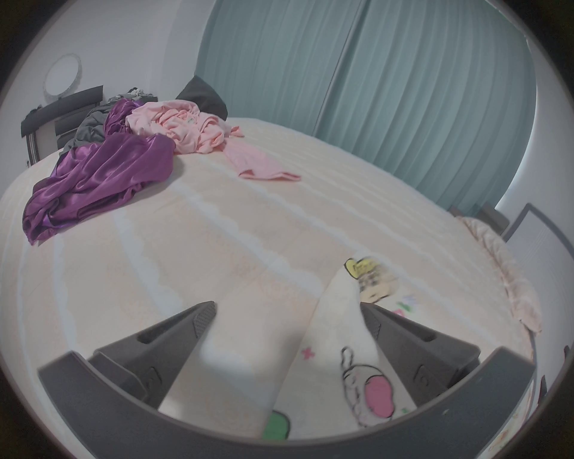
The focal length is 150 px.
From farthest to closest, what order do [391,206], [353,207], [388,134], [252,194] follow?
[388,134]
[391,206]
[353,207]
[252,194]

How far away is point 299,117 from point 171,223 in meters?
1.31

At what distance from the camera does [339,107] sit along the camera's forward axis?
2.950 feet

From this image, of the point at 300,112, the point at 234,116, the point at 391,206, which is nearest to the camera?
the point at 391,206

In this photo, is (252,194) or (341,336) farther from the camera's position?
(252,194)

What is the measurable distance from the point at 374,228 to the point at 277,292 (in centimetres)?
17.1

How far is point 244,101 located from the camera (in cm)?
122.0

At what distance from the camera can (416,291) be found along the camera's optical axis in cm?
12.8

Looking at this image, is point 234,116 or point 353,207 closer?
point 353,207

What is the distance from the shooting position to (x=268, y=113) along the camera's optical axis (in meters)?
1.18

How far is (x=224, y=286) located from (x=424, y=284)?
0.21 m

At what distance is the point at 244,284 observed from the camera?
0.327 feet

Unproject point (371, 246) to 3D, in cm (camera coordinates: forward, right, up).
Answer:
(16.8, 10.1, -2.0)

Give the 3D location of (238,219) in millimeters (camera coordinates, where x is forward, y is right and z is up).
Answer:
(146, -45, 10)

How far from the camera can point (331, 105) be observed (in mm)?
915

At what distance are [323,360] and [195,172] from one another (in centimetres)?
24.8

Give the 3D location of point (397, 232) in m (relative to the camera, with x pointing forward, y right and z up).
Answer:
(0.214, 0.178, -0.005)

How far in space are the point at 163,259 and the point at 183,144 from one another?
226mm

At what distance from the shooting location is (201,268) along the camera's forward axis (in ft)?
0.33

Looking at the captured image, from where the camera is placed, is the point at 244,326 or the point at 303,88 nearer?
the point at 244,326

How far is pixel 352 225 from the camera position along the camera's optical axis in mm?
191

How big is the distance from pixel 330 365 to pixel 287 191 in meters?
0.20

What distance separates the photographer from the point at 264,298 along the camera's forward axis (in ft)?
0.31
